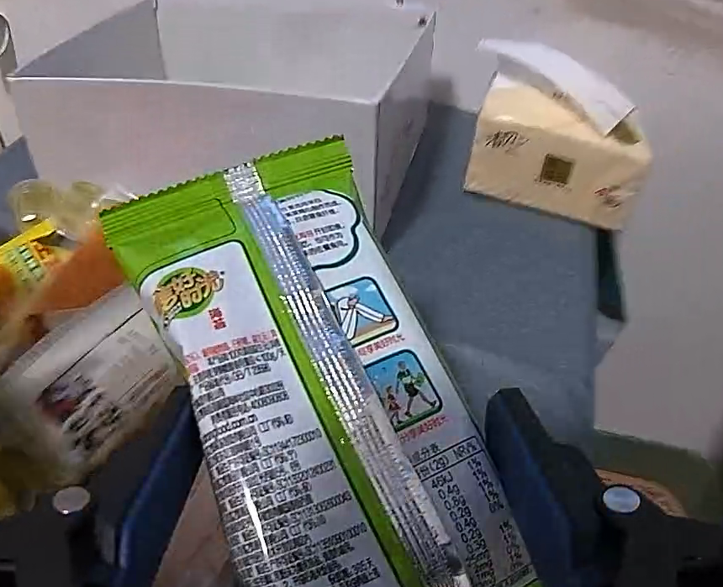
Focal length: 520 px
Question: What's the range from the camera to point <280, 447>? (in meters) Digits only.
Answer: 0.103

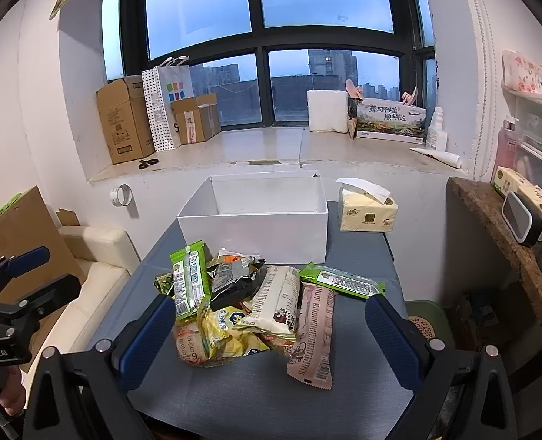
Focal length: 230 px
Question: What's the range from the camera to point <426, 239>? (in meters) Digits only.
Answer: 0.649

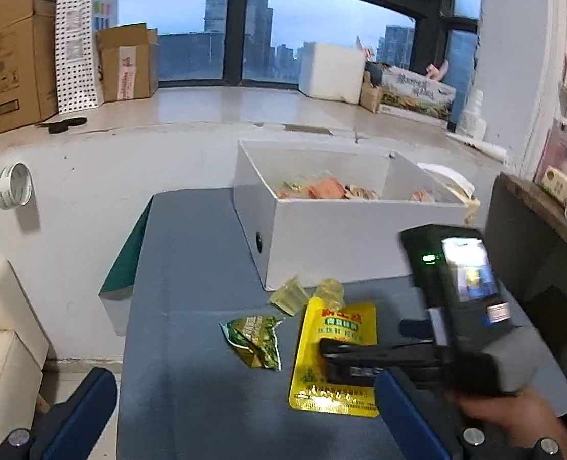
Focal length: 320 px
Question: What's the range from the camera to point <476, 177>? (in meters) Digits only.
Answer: 0.695

